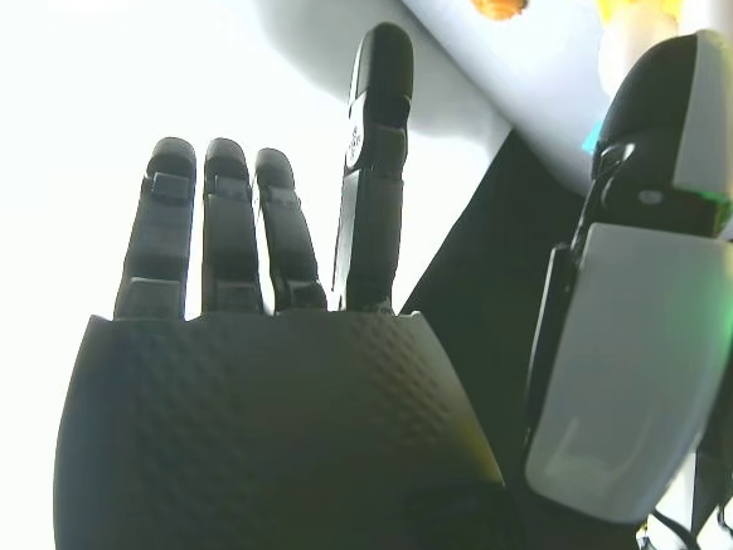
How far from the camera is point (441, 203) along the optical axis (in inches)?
20.59

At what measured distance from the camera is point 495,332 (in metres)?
0.677

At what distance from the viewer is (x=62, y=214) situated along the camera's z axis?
1.056 feet

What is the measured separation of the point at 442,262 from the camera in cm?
58.3

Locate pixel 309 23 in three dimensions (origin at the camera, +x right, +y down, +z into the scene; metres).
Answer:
(-0.050, -0.221, 0.349)

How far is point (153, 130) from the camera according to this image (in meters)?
0.330

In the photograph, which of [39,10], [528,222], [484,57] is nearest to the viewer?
[39,10]

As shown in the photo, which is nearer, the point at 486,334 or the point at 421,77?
the point at 421,77

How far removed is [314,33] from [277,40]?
35 mm

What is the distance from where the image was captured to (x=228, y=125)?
0.357 meters

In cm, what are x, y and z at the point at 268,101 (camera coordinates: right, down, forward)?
(-8.9, -15.8, 36.4)

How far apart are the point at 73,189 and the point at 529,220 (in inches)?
23.83

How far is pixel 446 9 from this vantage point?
0.330 metres

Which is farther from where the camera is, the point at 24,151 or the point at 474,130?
the point at 474,130

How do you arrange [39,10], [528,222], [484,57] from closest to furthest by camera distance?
[39,10] < [484,57] < [528,222]

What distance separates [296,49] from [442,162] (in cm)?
21.9

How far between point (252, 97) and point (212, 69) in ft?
0.128

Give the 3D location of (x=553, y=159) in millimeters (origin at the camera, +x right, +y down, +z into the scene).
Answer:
(270, -167, 567)

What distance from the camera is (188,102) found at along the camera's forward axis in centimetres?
33.3

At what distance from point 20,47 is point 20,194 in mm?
105

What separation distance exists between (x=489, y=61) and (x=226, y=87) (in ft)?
0.806

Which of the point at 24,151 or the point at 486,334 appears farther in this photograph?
the point at 486,334

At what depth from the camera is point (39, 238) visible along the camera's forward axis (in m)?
0.321
